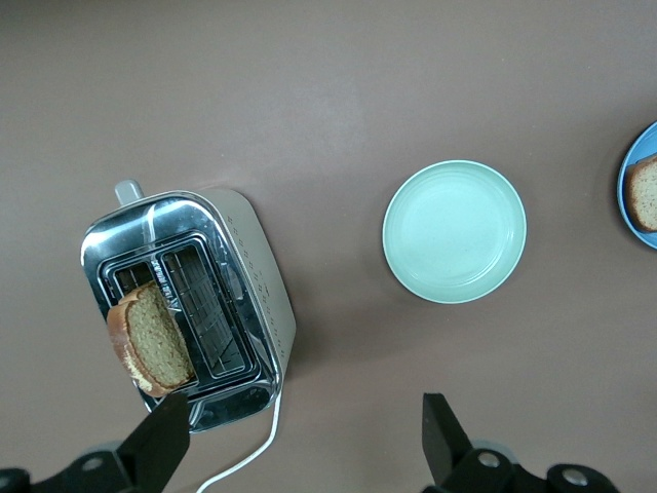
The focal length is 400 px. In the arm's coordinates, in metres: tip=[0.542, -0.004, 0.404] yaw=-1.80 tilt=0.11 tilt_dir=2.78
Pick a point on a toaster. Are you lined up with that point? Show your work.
Toaster: at (257, 277)
Where the gripper would land: (328, 238)
Offset right in the picture ≈ -0.074 m
Offset up in the picture ≈ -0.017 m
Picture right, in the arm's axes = (cos(yaw), sin(yaw)) = (cos(-1.80), sin(-1.80)) = (-0.227, -0.974)
Picture up, in the arm's axes = (-sin(yaw), cos(yaw)) = (0.974, -0.227)
Move = offset right * picture right + offset up * picture up = -0.074 * (-0.227, -0.974) + (-0.017) * (0.974, -0.227) = (0.000, 0.076) m
New position = tip + move = (0.542, -0.004) + (0.000, 0.076) = (0.542, 0.072) m
Distance to move = sqrt(0.000^2 + 0.076^2) = 0.076 m
Lined up (within 0.02 m)? 0.076 >= 0.02, so no
